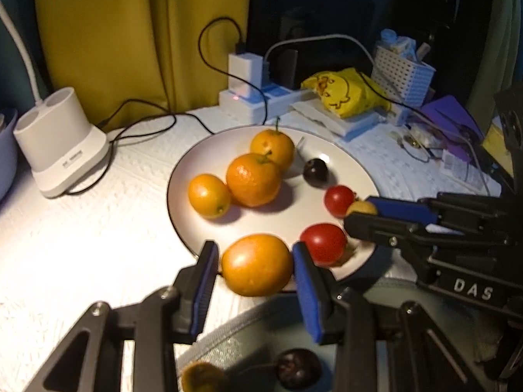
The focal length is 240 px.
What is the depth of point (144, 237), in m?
0.174
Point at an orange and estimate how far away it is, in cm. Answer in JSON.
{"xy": [257, 264], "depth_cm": 10.3}
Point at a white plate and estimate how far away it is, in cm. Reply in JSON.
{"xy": [177, 218], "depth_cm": 16.1}
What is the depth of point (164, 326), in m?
0.061
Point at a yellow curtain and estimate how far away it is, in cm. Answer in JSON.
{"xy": [139, 24], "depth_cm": 19.3}
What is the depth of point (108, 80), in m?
0.234
